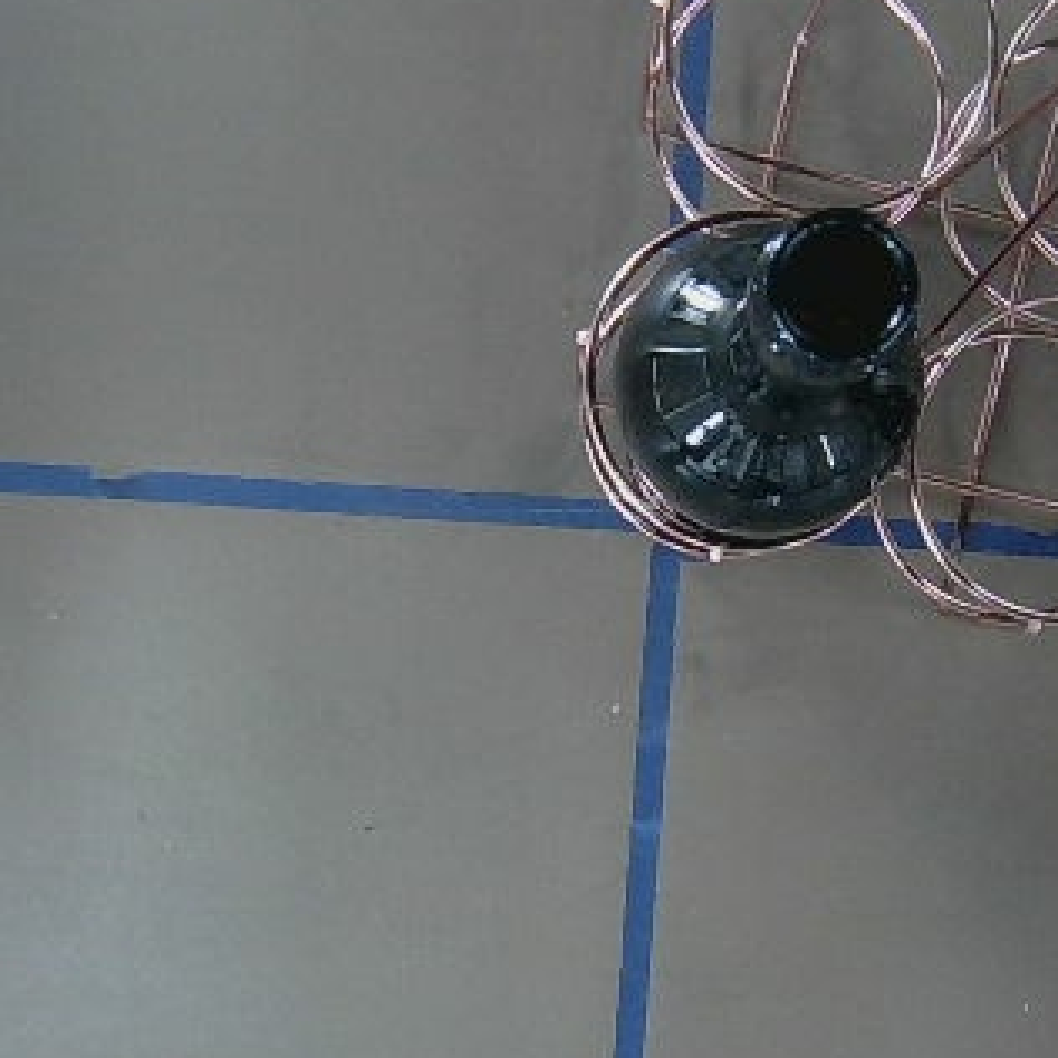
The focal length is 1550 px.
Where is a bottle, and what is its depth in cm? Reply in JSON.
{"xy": [768, 356], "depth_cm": 26.7}
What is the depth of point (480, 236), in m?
0.506
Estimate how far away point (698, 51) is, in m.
0.505
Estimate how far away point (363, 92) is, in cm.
50.2
